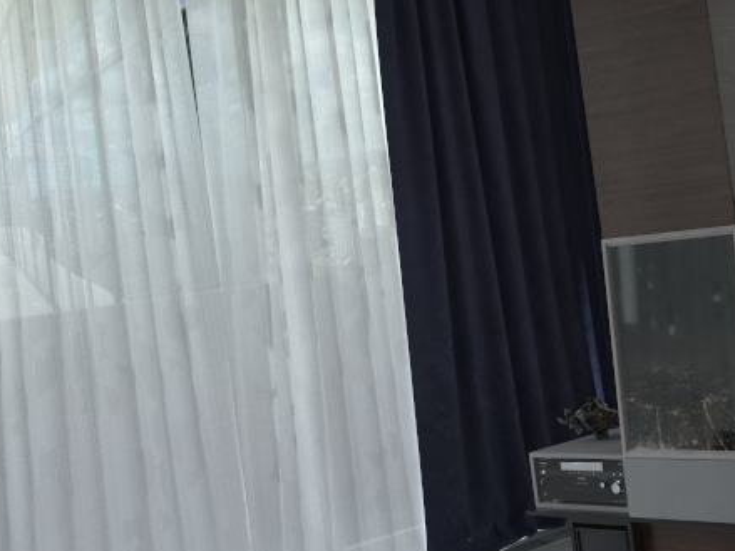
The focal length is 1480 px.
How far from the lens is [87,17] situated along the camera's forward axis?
4.88m

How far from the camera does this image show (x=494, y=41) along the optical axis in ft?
21.0

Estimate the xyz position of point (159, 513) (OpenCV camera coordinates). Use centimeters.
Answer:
(-70, 80, 503)

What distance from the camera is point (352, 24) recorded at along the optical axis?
5837 mm

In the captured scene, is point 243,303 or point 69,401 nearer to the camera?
point 69,401

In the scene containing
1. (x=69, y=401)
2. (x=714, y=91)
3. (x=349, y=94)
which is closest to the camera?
(x=714, y=91)

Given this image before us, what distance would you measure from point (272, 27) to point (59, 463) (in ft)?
5.99

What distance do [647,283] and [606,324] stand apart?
189 cm

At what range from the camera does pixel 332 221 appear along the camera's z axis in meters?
5.69

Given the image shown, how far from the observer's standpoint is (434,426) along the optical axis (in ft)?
19.5

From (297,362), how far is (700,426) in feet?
5.12

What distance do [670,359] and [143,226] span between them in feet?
5.87

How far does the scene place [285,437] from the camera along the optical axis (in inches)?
214

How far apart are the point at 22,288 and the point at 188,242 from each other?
2.15 feet

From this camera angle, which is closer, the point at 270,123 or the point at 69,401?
the point at 69,401

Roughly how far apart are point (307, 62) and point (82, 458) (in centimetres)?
180

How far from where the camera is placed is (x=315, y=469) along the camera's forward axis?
550cm

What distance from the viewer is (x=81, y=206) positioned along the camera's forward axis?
4.91 metres

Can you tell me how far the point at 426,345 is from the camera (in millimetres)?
5942

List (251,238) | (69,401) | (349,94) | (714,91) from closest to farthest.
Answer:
1. (714,91)
2. (69,401)
3. (251,238)
4. (349,94)

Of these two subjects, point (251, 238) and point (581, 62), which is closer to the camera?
point (581, 62)

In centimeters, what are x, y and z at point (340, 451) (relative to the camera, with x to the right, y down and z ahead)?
(-10, 66, 560)

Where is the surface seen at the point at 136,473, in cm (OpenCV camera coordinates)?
(-77, 65, 491)
